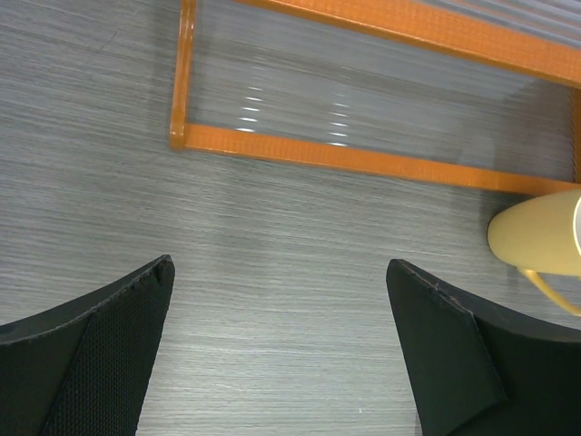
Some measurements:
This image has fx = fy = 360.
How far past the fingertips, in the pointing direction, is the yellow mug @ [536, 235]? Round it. roughly 11 cm
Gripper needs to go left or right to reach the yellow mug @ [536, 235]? right
